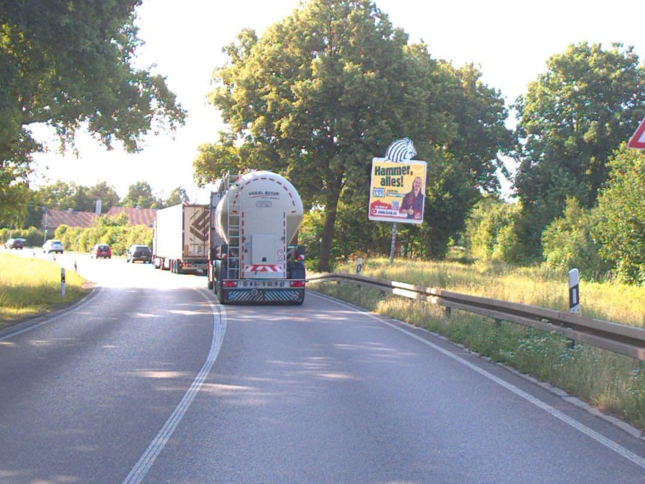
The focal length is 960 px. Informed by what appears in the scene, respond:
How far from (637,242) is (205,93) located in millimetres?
26261

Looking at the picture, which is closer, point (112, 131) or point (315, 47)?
point (112, 131)

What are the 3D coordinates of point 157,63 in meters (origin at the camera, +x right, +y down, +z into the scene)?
(-7.10, -7.31, 41.40)

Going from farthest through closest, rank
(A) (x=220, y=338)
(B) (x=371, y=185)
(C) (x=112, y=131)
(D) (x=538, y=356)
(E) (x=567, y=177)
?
(E) (x=567, y=177) → (B) (x=371, y=185) → (C) (x=112, y=131) → (A) (x=220, y=338) → (D) (x=538, y=356)

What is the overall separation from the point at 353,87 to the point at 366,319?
2378cm

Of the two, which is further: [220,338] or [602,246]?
[602,246]

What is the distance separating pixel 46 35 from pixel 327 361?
21.7ft

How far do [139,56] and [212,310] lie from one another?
17.0 m

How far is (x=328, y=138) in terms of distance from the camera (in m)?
46.3

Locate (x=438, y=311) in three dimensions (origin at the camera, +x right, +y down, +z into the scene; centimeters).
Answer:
(252, 144, 2062)

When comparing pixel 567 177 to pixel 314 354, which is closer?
pixel 314 354

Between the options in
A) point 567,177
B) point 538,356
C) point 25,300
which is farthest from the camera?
point 567,177

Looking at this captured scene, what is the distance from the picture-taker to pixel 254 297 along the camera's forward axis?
2759cm

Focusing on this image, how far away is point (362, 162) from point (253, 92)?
23.8ft

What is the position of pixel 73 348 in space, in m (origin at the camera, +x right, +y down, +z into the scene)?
(-4.02, 1.63, 15.54)

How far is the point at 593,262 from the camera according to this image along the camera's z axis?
43428 mm

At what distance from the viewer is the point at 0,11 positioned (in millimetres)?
14955

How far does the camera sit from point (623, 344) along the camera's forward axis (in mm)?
10340

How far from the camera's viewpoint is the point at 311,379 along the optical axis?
1162 centimetres

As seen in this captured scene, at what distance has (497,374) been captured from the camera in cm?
1230

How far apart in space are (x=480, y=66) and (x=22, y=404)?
228 ft

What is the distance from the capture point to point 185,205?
182ft

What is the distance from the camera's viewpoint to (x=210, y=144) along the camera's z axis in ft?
164
